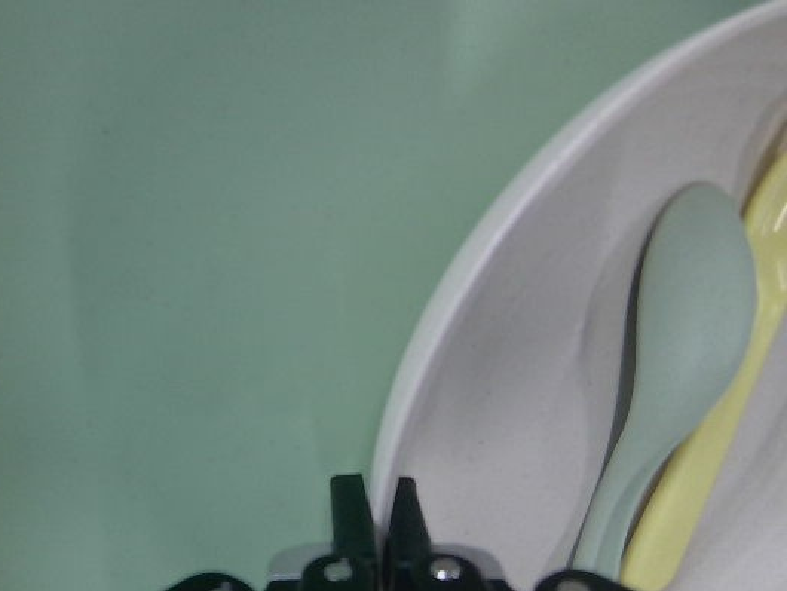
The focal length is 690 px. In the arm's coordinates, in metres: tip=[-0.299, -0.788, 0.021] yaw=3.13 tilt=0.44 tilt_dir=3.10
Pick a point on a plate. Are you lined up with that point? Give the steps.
Plate: pixel (501, 419)
Going straight down, the gripper lands at: (340, 493)
Error right in the picture ≈ 0.036 m
Error up in the picture ≈ 0.019 m
Picture right, in the arm's axes = (cos(yaw), sin(yaw)) = (cos(3.13), sin(3.13)) = (-1.000, 0.012)
Picture up, in the arm's axes = (-sin(yaw), cos(yaw)) = (-0.012, -1.000)
Move = error right × picture right + error up × picture up = 0.036 × (-1.000, 0.012) + 0.019 × (-0.012, -1.000) = (-0.036, -0.019) m
Goal = tip + move = (-0.299, -0.788) + (-0.036, -0.019) = (-0.335, -0.807) m
Length of the move = √((-0.036)² + (-0.019)²) = 0.041 m
Lined up (within 0.02 m)? 0.041 ≥ 0.02, so no
